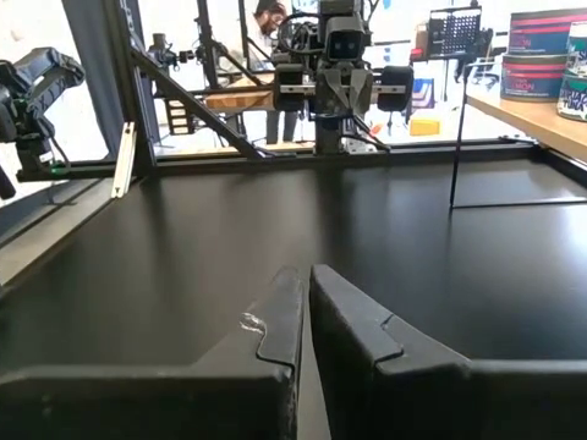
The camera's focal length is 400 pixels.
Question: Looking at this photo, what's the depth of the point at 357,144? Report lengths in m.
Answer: Looks like 0.795m.

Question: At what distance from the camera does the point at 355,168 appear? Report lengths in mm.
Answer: About 765mm.

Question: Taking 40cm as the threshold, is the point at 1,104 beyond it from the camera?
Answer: yes

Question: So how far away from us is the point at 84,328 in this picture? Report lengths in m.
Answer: It's 0.378m away.

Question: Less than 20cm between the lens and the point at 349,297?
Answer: yes

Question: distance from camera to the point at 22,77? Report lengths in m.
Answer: 0.683m from the camera.

